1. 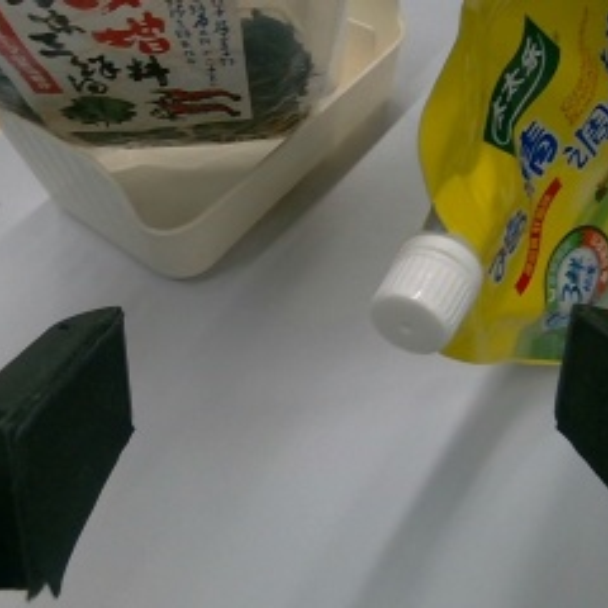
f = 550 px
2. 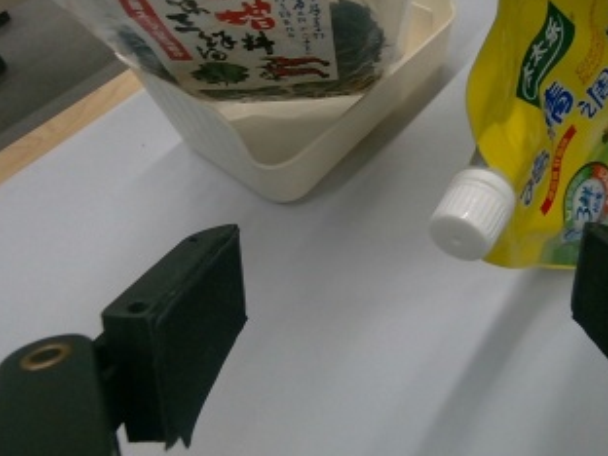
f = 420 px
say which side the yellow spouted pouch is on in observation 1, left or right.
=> right
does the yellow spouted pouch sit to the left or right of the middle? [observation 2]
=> right
